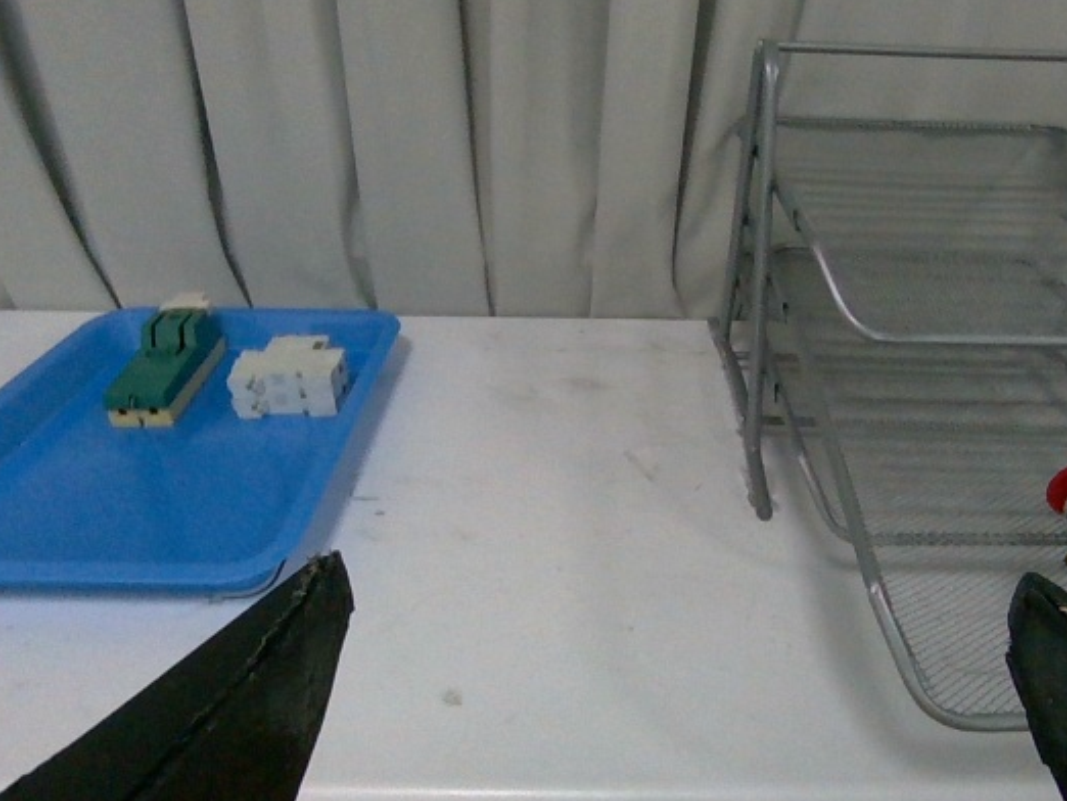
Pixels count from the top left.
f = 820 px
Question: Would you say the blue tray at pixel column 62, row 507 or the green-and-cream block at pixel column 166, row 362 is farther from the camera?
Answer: green-and-cream block

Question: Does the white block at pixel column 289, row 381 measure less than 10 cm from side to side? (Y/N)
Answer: Y.

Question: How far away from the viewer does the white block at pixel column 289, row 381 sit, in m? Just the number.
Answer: 0.578

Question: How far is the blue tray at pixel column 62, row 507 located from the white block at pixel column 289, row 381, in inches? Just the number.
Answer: 6.3

